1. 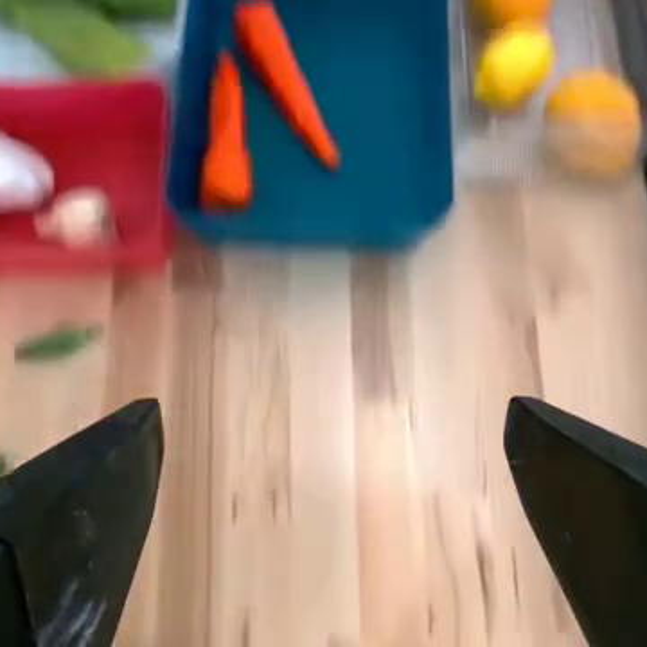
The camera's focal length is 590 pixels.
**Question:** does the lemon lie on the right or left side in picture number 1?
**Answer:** right

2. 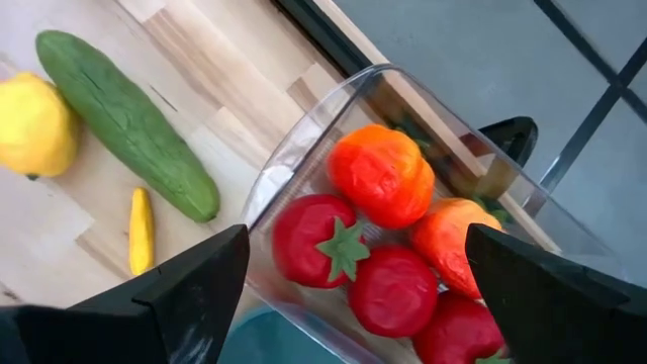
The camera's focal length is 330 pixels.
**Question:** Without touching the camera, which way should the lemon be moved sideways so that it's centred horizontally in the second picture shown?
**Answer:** right

